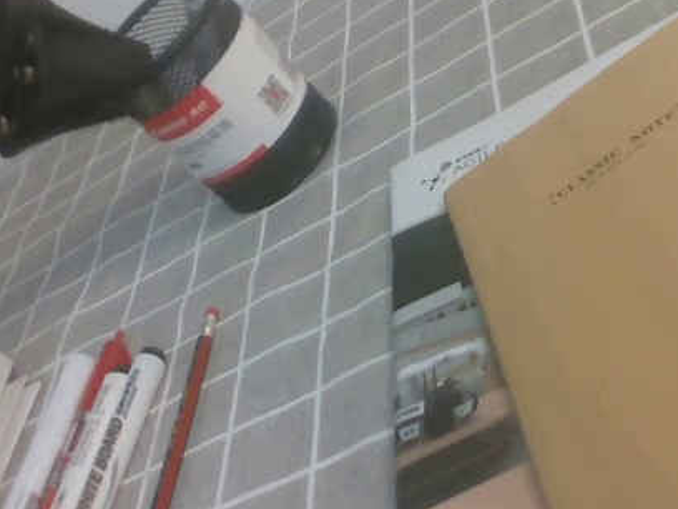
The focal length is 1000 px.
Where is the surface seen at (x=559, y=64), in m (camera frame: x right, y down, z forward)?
(0.102, -0.088, 0.466)

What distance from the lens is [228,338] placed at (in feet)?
1.590

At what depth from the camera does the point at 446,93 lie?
1.684ft

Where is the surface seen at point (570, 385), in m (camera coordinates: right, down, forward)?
(0.073, 0.041, 0.311)

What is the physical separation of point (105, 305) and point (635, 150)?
1.103 ft

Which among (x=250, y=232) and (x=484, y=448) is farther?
(x=250, y=232)

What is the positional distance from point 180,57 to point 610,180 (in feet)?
0.701

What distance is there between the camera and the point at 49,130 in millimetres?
474

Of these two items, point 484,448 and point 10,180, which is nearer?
point 484,448

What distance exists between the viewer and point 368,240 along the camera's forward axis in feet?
1.531

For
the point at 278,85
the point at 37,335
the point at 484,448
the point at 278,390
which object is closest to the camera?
the point at 484,448

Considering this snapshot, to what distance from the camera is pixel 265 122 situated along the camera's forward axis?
1.682 ft

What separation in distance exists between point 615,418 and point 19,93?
29.8 centimetres

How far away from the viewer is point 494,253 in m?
0.379

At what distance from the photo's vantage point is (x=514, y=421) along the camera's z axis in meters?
0.327

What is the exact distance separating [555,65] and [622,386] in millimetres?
212

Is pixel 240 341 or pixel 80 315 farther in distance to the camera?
pixel 80 315

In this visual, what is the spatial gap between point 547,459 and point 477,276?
0.097 metres

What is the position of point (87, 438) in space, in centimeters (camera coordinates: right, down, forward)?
(-11.6, 8.5, 46.9)

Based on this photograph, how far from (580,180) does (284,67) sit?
0.203 m

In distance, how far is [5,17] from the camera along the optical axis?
444 millimetres

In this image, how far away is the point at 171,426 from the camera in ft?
1.520

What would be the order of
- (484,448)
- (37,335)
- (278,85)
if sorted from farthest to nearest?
(37,335), (278,85), (484,448)
